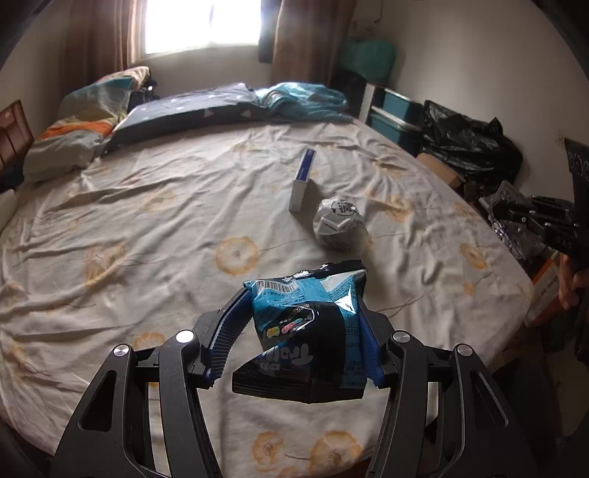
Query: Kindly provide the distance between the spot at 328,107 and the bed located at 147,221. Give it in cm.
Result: The estimated distance from the bed located at 147,221 to the spot at 328,107 is 88.5 centimetres.
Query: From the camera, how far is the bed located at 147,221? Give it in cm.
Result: The distance between the camera and the bed located at 147,221 comes out to 37.0 centimetres.
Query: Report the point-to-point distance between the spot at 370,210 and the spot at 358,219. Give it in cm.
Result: The vector from the spot at 370,210 to the spot at 358,219 has a length of 12.4 centimetres.
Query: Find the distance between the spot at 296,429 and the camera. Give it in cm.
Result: From the lens, the spot at 296,429 is about 17.1 centimetres away.
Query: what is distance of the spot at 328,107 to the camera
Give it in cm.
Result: Relative to the camera, the spot at 328,107 sits at a depth of 88.8 centimetres.
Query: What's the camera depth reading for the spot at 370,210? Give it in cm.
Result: The spot at 370,210 lies at roughly 42.7 centimetres from the camera.
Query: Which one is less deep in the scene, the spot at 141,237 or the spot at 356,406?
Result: Between the spot at 356,406 and the spot at 141,237, the nearer to the camera turns out to be the spot at 356,406.
